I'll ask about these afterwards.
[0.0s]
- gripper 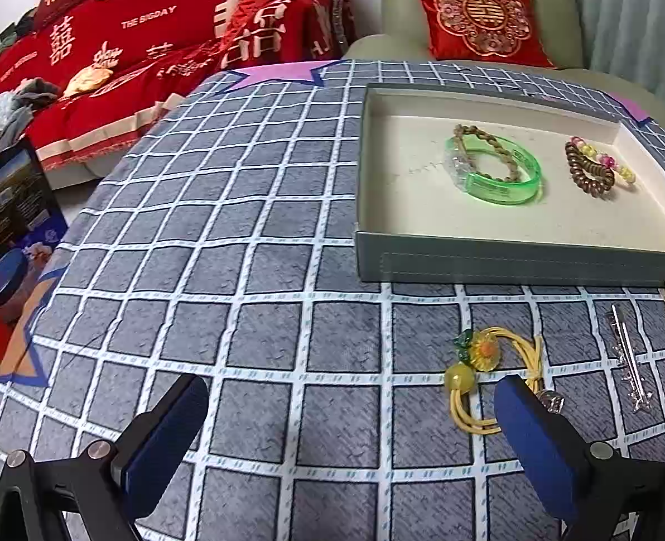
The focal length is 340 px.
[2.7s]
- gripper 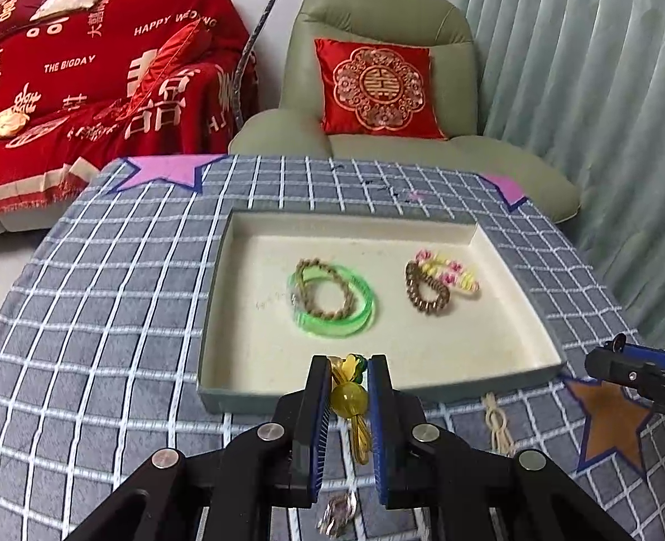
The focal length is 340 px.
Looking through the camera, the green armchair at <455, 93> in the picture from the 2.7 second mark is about 1.14 metres away.
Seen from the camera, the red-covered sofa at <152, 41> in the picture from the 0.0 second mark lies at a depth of 1.16 metres.
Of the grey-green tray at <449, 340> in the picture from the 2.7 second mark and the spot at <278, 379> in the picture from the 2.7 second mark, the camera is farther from the grey-green tray at <449, 340> in the picture from the 2.7 second mark.
